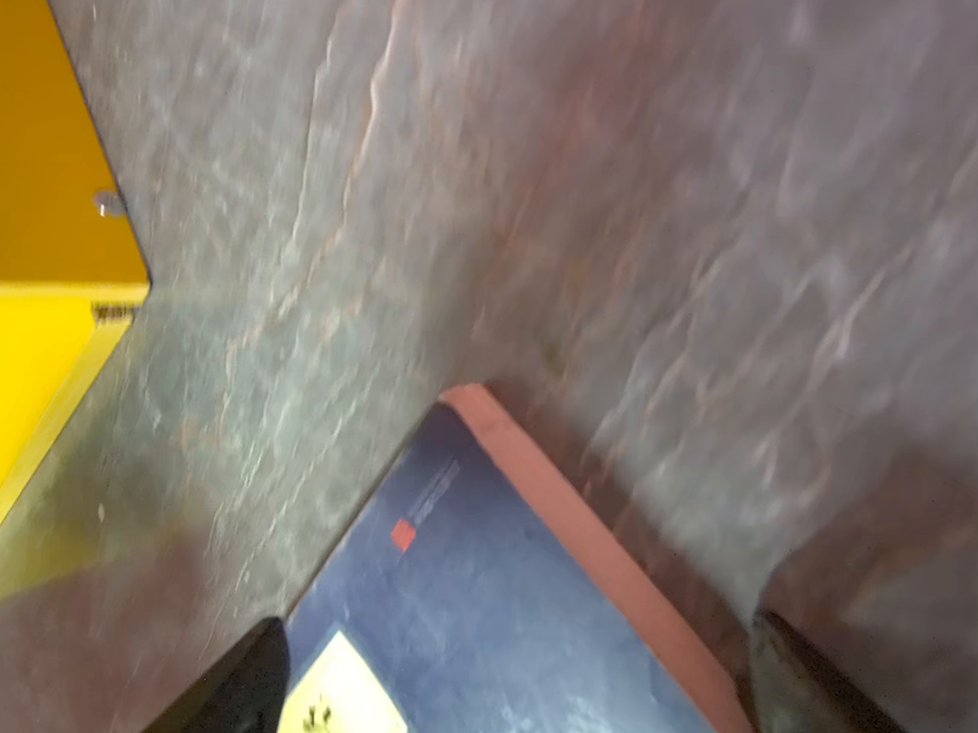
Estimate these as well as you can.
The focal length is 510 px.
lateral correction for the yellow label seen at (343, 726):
0.044 meters to the left
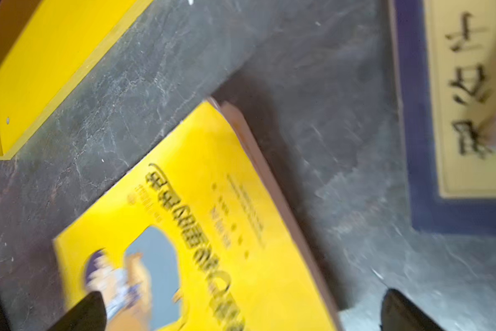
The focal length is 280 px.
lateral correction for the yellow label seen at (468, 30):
0.103 meters to the right
